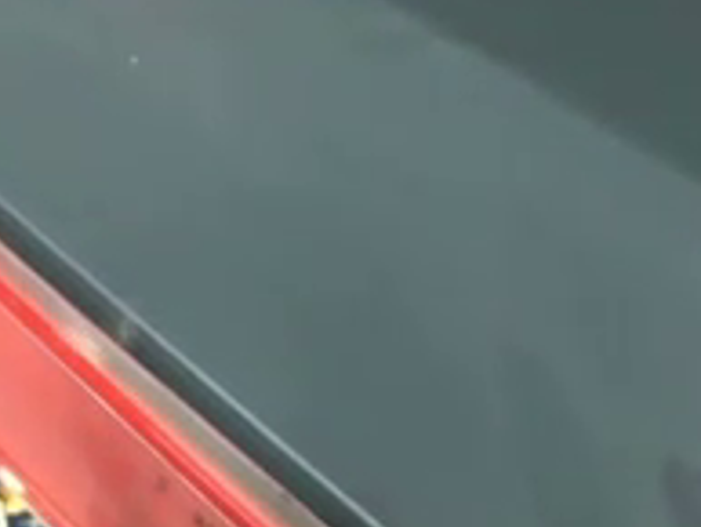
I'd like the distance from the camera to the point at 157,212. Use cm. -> Maybe 28.5 cm.
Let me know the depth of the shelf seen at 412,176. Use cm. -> Looks like 30.1 cm.
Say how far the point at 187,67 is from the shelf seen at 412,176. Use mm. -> I'd say 71 mm.
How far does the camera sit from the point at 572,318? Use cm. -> It's about 27.9 cm away.
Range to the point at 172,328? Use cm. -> That's 26.4 cm.
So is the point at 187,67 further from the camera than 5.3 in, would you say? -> yes
